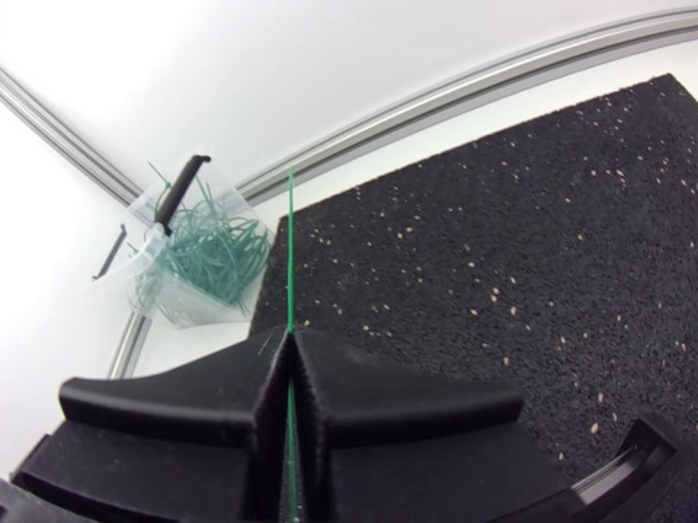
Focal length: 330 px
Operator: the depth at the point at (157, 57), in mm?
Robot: 381 mm
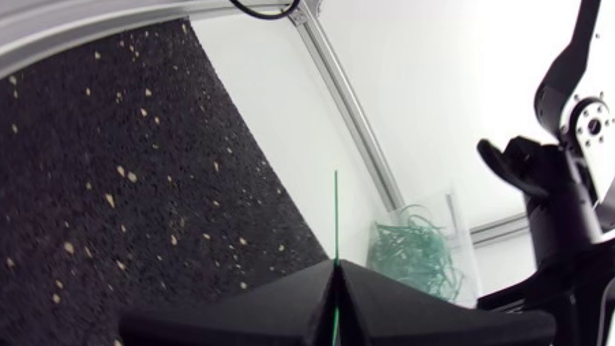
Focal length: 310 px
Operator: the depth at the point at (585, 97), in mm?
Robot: 150 mm
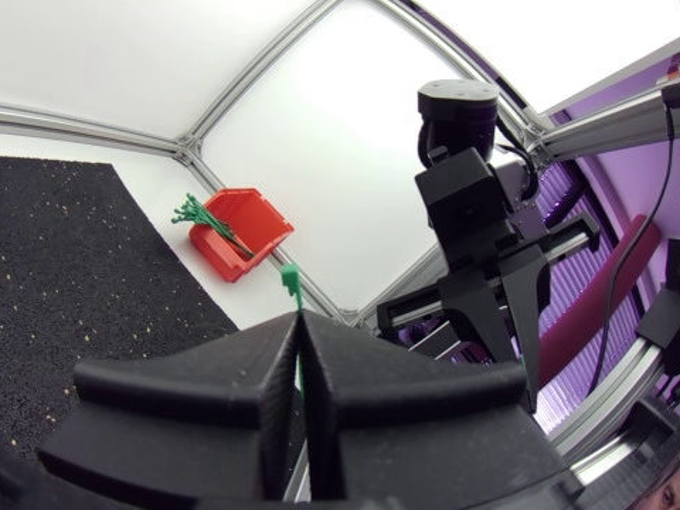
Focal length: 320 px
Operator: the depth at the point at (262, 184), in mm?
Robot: 859 mm
